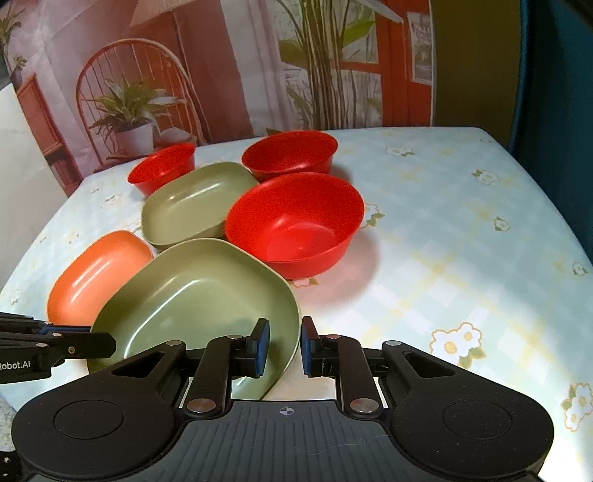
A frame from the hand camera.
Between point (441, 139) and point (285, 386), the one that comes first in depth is point (285, 386).
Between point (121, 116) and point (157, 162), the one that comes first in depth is point (157, 162).
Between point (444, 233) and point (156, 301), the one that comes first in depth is point (156, 301).
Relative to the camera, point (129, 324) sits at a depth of 0.182m.
